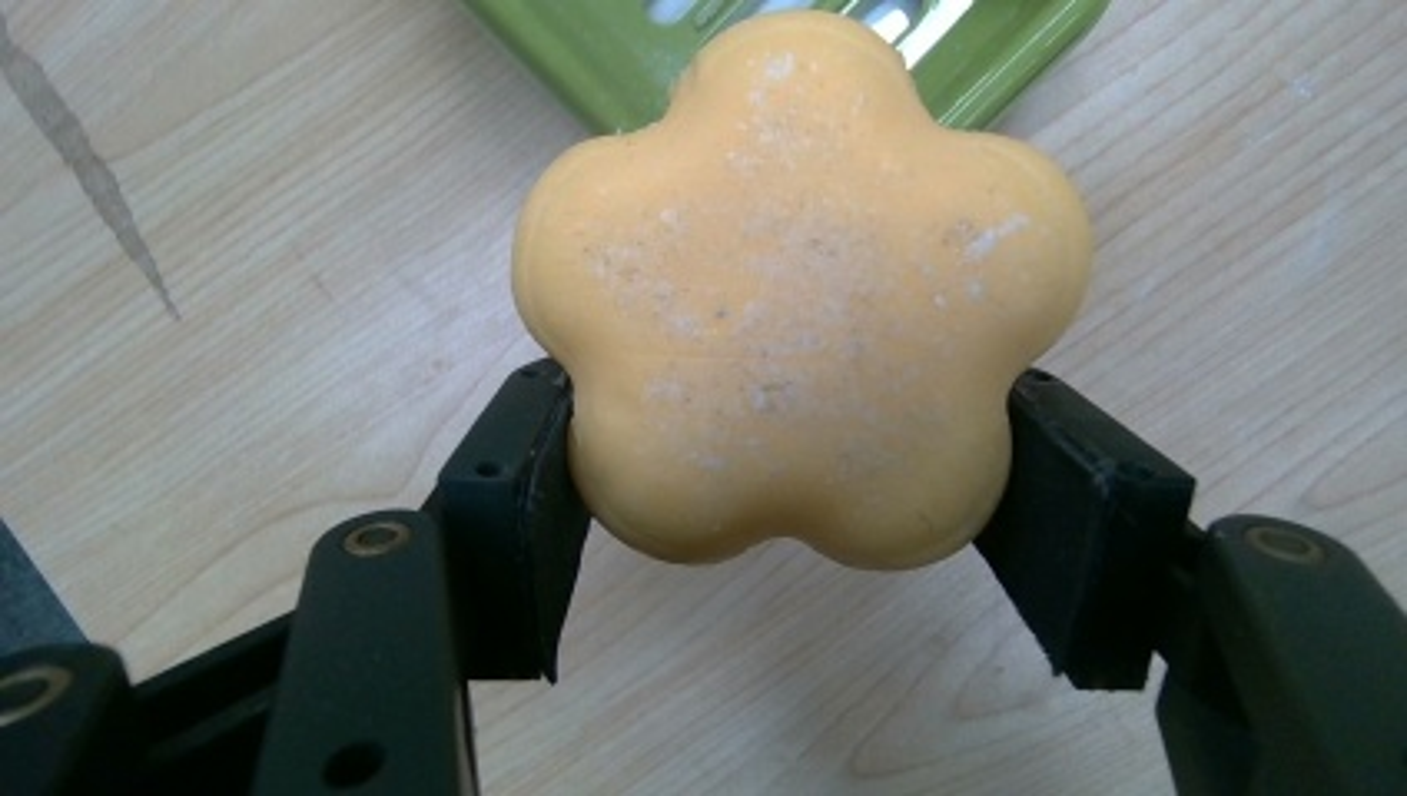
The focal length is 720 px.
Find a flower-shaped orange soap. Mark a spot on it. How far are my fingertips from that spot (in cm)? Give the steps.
Where the fingertips would meet: at (768, 411), depth ≈ 11.2 cm
Flower-shaped orange soap: at (804, 257), depth ≈ 7.1 cm
Forward = object depth - fingertip depth = 7.1 - 11.2 = -4.1 cm
Right of the fingertips ≈ 0.0 cm
Down from the fingertips ≈ -1.6 cm
Distance = sqrt(forward^2 + right^2 + down^2) = sqrt((-4.1)^2 + 0.0^2 + (-1.6)^2) = 4.4 cm
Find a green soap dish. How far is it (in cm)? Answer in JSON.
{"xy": [612, 64], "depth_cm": 12.9}
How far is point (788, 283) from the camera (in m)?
0.071
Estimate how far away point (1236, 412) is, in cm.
15.5
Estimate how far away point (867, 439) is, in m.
0.074
